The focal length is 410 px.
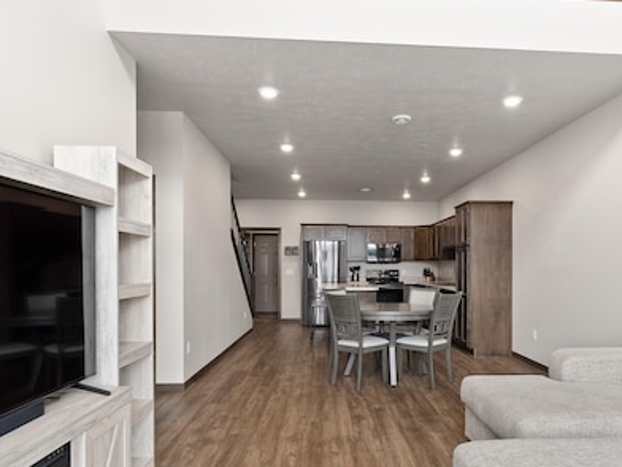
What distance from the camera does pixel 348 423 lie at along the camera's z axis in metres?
3.03

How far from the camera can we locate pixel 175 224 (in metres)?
4.13

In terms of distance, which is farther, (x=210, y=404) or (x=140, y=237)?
(x=210, y=404)

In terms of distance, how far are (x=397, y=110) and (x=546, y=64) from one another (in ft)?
4.25

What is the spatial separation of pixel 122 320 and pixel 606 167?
3.82 metres

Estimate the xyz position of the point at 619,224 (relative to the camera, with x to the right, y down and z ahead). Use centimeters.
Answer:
(254, -7, 311)

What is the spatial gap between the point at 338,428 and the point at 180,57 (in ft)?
9.26

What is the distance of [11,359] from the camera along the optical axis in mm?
1522

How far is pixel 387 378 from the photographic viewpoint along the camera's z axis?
4.09 meters

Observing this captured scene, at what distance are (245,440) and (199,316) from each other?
195 cm

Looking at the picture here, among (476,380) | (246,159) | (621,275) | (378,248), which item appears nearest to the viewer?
(476,380)

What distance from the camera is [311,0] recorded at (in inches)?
105

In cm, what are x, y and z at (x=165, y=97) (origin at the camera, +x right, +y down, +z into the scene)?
(-120, -114, 375)

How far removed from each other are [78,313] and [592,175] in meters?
3.97

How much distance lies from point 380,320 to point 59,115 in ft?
9.82

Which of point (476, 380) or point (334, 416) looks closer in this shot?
point (476, 380)

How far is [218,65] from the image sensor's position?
3.08 m

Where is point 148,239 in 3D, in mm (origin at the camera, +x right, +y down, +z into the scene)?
(-891, 39, 2451)

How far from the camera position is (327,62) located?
2941mm

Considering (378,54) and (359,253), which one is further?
(359,253)

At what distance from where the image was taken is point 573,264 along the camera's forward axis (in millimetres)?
3732

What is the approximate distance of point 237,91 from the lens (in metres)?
3.51

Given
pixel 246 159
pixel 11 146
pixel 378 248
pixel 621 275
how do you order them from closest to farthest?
pixel 11 146, pixel 621 275, pixel 246 159, pixel 378 248
